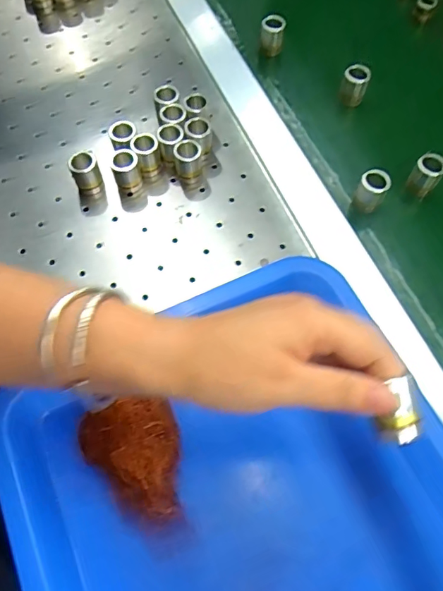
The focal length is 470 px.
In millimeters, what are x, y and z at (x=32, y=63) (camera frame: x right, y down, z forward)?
(-185, -227, 457)

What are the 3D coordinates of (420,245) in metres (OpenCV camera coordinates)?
(0.168, -0.043, 0.397)

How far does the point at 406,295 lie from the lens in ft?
1.200

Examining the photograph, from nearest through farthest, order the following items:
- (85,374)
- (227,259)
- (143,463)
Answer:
(85,374) → (143,463) → (227,259)

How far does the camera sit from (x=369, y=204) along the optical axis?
39.2cm

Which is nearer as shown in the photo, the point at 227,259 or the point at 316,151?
the point at 227,259

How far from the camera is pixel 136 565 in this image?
31.1 cm

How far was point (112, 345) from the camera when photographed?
0.222 metres

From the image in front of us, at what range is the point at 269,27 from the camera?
0.456 metres

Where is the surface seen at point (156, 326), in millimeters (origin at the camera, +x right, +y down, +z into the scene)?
(-32, 15, 227)

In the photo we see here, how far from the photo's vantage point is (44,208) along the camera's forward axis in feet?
1.285

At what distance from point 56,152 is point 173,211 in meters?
0.123

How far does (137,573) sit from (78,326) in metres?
0.192

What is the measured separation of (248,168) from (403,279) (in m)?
0.160

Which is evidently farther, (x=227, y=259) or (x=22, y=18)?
(x=22, y=18)

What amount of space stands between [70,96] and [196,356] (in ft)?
1.114

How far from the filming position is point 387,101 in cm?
49.8

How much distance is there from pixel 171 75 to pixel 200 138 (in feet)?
0.380

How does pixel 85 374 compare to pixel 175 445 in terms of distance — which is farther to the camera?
pixel 175 445

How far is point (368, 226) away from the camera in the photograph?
1.319ft

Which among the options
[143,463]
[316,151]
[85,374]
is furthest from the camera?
[316,151]

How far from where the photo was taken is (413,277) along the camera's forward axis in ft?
1.229

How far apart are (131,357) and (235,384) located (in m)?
0.051
